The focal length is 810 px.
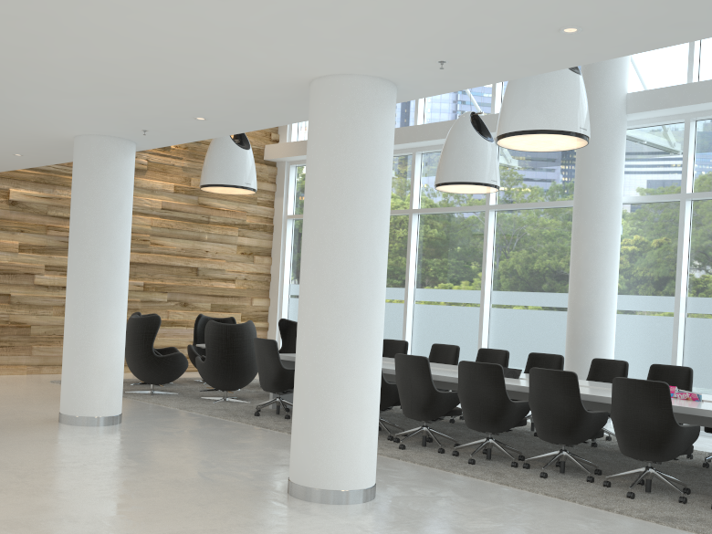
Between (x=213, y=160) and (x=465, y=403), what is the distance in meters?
6.11

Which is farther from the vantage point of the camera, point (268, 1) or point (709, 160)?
point (709, 160)

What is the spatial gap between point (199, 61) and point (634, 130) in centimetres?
811

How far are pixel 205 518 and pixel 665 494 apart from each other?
390 cm

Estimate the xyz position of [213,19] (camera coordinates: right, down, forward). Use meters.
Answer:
(-0.86, -1.48, 4.88)

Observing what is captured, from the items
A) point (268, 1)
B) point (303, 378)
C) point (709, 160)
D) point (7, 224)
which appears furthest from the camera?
point (7, 224)

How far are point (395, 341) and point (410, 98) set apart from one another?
5789 mm

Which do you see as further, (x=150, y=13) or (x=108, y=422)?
(x=108, y=422)

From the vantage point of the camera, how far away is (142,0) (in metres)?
4.61

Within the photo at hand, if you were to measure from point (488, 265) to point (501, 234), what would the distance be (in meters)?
0.55

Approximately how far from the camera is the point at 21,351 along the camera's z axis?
13.0 metres

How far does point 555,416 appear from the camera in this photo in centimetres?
720

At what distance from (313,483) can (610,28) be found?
3.56 metres

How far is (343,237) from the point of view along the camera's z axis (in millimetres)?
5844

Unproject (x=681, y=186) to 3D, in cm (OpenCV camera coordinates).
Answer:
(442, -108, 1129)

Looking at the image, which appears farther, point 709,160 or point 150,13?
point 709,160

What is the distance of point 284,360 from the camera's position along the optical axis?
1071 cm

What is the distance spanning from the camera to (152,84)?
642cm

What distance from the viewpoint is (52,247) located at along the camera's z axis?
13.4 meters

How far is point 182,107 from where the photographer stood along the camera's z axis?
281 inches

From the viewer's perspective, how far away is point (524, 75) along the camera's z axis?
18.9 feet

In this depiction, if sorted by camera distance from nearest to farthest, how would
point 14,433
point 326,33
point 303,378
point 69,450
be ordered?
point 326,33 → point 303,378 → point 69,450 → point 14,433

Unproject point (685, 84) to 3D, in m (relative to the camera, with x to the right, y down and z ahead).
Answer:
(4.32, -2.39, 10.98)
